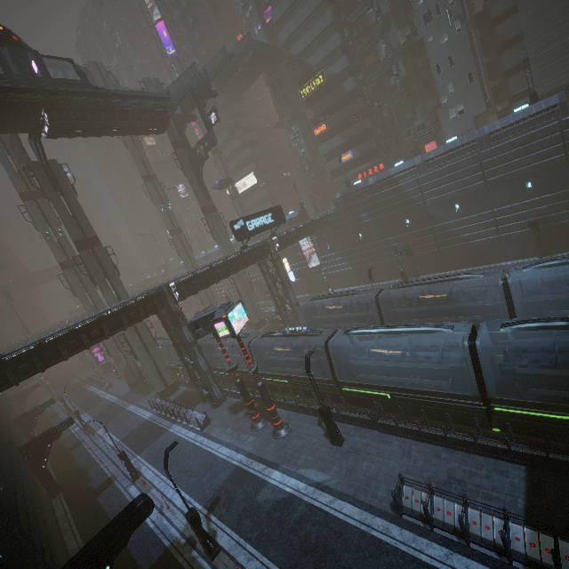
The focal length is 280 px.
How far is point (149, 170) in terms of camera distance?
45375mm

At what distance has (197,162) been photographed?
37.2 m

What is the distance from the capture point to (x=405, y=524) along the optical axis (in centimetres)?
1142

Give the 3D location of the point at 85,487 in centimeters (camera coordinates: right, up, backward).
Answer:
(-1559, -1594, -2233)

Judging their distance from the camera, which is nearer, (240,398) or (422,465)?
(422,465)

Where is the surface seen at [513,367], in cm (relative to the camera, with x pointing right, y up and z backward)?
(1010, -367, -1255)

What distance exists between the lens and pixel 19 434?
28.2 meters

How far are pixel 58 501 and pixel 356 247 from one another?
1593 inches

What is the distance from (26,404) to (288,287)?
60.2 metres

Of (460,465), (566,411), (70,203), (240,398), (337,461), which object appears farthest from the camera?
(70,203)

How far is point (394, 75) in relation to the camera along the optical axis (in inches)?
1539

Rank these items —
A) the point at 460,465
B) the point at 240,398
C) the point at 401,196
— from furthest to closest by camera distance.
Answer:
the point at 401,196 > the point at 240,398 > the point at 460,465

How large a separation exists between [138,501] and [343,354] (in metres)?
13.4

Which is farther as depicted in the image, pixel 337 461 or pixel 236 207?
pixel 236 207

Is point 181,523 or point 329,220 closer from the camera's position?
point 181,523

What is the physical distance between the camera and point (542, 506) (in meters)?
10.3

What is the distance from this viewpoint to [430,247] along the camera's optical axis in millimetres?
34938

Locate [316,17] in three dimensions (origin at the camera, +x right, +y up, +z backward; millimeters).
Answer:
(4594, 38883, -41406)

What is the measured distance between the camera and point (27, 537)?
11383 mm

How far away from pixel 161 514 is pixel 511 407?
19.7 meters

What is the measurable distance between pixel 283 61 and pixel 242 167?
21.9m

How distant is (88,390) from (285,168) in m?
60.1

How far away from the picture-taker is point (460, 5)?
34.0 meters
